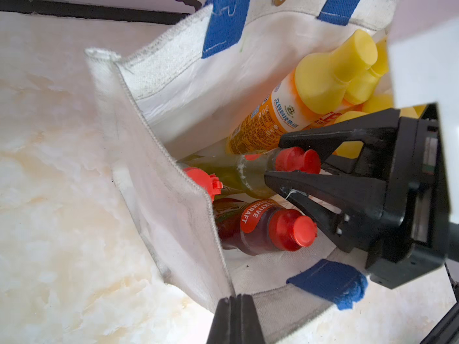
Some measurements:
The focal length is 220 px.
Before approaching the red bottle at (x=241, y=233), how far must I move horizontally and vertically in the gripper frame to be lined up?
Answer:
right by 0.9 cm / down by 3.3 cm
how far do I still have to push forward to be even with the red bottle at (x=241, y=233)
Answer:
9.3 cm
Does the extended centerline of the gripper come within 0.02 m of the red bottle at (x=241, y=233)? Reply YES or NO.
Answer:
NO
